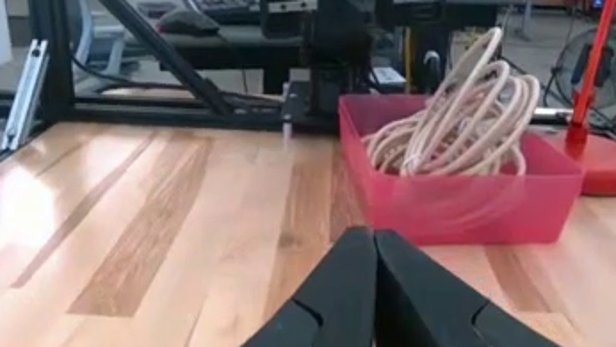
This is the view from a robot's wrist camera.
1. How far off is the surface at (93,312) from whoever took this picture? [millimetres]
388 mm or so.
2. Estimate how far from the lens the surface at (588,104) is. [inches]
Its depth is about 25.0 in.
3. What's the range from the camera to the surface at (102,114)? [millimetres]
Its depth is about 756 mm.
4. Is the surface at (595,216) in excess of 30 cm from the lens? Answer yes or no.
yes
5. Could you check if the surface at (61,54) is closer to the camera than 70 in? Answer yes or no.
yes
